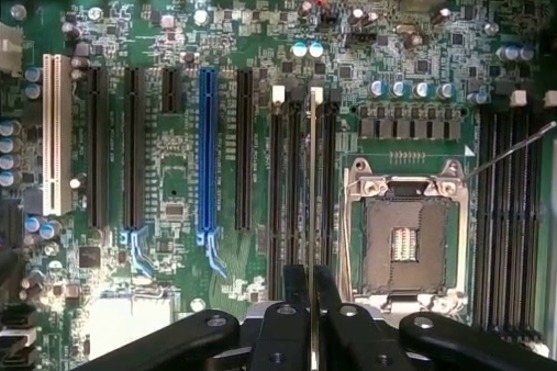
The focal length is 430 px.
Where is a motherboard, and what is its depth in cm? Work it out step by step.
Position in the image: (184, 131)
Opposite edges: (2, 186), (478, 154)
Size in the image = √((478 - 2)² + (186 - 154)²) = 477 px
Actual size ≈ 27.1 cm
Depth = focal length × actual size / size in the image = 430 × 27.1 / 477 = 24.4 cm
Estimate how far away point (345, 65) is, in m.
0.250
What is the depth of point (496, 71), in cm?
25.5
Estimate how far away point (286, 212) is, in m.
0.249
